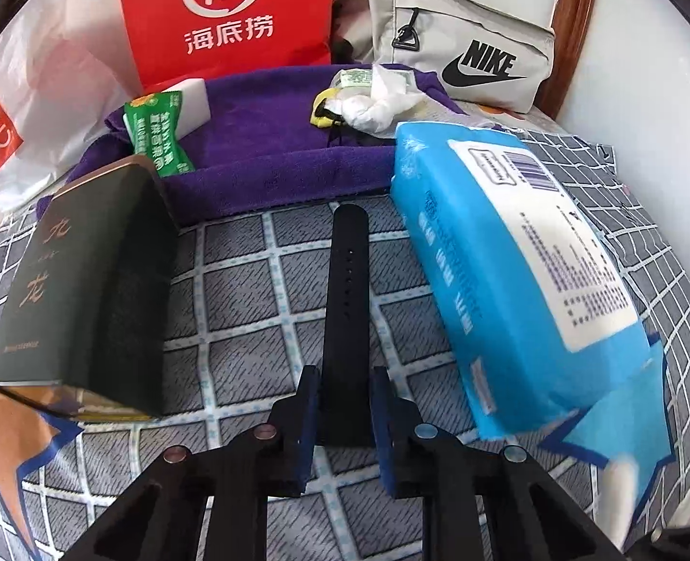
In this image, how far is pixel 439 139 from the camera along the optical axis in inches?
5.20

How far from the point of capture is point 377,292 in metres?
0.15

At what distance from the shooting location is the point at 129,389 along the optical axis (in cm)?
8.3

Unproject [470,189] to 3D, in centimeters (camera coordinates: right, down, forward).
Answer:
(5.2, -3.8, 11.1)

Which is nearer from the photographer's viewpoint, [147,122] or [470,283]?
[470,283]

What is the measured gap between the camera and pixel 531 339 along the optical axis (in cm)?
7.9

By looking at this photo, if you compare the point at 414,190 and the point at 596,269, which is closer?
the point at 596,269

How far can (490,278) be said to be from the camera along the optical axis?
9.3 centimetres

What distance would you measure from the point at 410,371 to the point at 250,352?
2.86 inches

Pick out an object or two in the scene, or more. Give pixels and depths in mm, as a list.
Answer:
- white grid [270, 304]: 141 mm

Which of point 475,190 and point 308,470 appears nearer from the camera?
point 308,470

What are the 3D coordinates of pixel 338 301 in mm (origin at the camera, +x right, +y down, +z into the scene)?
(-3, 10, 142)

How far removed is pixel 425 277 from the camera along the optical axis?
15.6 cm

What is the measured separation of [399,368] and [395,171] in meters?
0.11

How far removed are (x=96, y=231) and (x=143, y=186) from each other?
0.04 m

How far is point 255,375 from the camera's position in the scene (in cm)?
12.1

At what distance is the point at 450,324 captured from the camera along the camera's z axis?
0.13 m

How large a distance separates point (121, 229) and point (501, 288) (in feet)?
0.48
